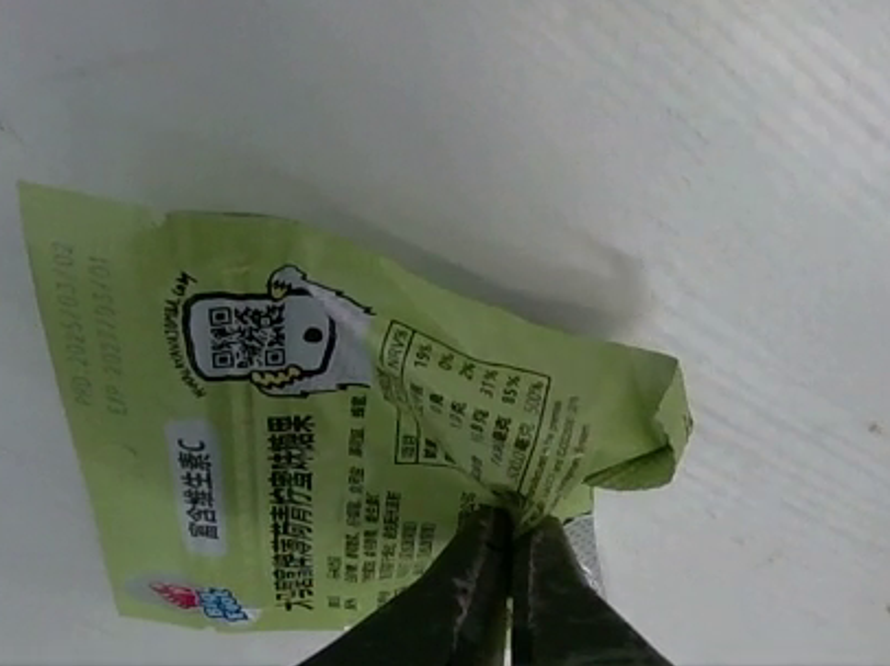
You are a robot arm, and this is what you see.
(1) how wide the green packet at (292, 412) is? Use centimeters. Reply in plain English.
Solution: Something like 9.8 cm.
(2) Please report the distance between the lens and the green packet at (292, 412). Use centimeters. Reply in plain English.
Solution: About 13.8 cm from the camera.
